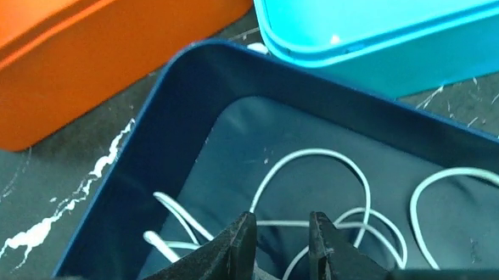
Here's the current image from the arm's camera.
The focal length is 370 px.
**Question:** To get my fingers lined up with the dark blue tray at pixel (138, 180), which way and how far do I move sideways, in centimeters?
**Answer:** Estimate: 5.8 centimeters left.

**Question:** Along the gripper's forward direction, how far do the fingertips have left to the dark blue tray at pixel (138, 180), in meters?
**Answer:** Looks like 0.014 meters.

